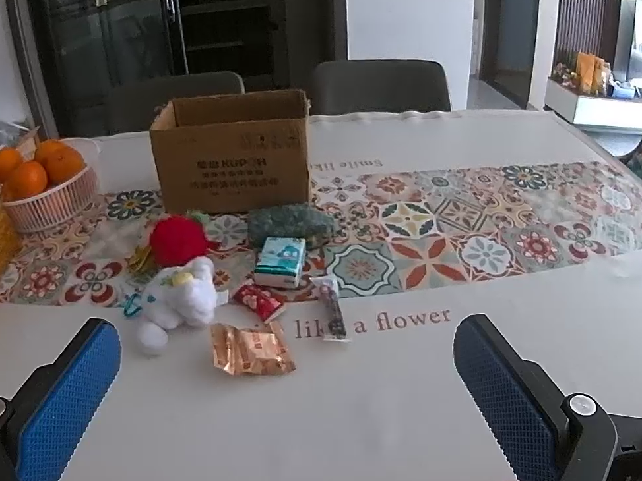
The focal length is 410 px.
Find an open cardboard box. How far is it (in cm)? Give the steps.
Position in the image: (232, 149)
Edges: (153, 160), (307, 148)
Span in pixels = √((307 - 153)² + (160 - 148)²) = 154 px
True span ≈ 22.9 cm
Depth = focal length · true span / span in pixels = 410 · 22.9 / 154 = 61.0 cm
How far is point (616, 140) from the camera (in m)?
2.27
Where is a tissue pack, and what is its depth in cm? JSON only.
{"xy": [280, 259], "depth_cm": 50.6}
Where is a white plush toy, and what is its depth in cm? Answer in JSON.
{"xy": [177, 302], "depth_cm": 42.3}
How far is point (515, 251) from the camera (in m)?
0.52
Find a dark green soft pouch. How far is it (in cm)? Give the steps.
Position in the image: (292, 226)
Edges: (247, 229), (337, 224)
Span in pixels = √((337 - 247)² + (229 - 224)²) = 90 px
True span ≈ 12.6 cm
Depth = focal length · true span / span in pixels = 410 · 12.6 / 90 = 57.4 cm
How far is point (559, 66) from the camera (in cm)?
235.2
